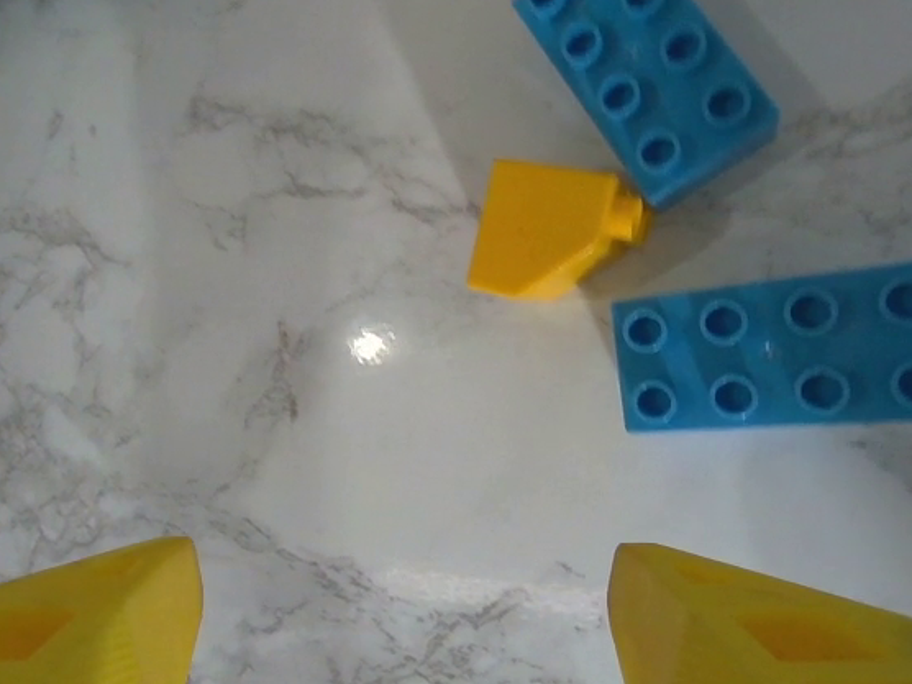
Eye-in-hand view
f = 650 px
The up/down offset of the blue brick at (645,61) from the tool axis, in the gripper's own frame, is 65 mm up.
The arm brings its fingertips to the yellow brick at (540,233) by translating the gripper 30 mm to the right, 29 mm up and 73 mm forward.
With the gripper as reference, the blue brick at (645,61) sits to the right.
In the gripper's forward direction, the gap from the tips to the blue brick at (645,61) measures 87 mm.
